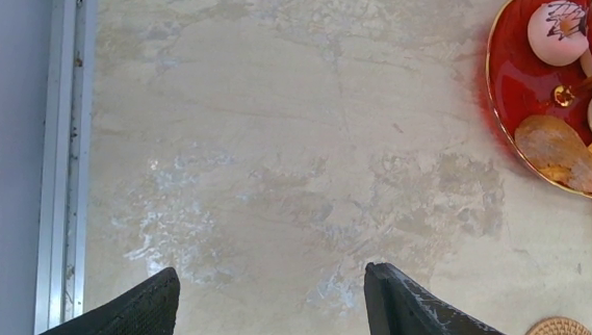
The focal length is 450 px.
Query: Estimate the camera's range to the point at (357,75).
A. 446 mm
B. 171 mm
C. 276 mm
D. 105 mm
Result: A. 446 mm
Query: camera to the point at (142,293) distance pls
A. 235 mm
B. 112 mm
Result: B. 112 mm
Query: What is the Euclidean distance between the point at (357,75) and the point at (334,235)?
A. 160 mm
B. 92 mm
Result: A. 160 mm
